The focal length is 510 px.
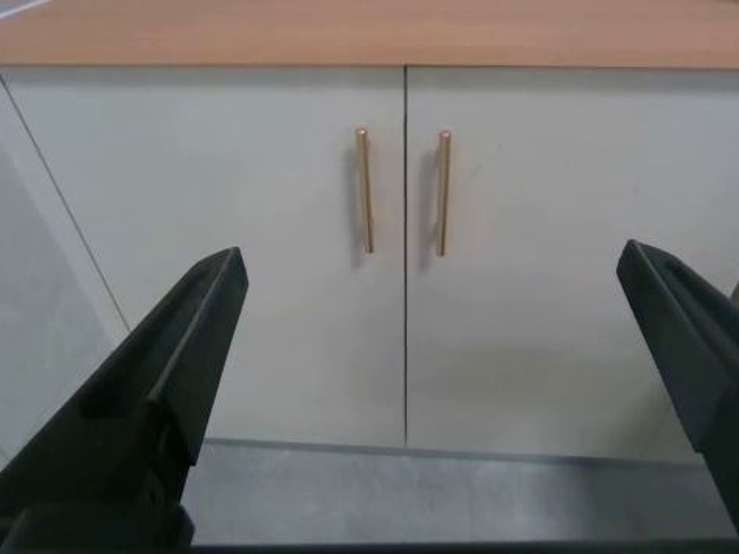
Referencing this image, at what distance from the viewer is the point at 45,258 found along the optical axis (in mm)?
593

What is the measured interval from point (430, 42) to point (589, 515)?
82.0 centimetres

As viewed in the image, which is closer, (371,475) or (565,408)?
(565,408)

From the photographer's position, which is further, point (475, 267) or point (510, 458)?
point (510, 458)

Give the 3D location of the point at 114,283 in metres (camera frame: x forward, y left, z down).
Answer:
(0.639, 0.322, 0.008)

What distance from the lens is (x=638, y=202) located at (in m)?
0.51

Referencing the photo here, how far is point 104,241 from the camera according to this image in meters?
0.60

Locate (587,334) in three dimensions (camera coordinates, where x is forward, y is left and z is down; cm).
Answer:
(63.7, -28.9, 7.6)

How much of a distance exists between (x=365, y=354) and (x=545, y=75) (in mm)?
419

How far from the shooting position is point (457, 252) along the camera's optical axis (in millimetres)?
566

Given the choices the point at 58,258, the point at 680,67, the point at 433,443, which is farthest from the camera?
the point at 433,443

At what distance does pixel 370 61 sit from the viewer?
0.43m

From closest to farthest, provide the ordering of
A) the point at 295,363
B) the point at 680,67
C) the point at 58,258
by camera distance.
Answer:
the point at 680,67 < the point at 58,258 < the point at 295,363

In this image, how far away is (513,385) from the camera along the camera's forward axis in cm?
71.4

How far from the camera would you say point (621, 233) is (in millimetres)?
532

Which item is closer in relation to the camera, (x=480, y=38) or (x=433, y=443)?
(x=480, y=38)

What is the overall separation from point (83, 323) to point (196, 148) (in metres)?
0.31

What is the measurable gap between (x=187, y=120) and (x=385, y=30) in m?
0.21

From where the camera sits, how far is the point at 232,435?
2.770ft

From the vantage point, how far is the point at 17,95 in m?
0.49

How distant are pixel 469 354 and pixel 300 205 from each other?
1.021 feet

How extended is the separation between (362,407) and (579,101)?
1.745 ft

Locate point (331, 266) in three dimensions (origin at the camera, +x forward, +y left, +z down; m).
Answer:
(0.593, 0.044, -0.013)
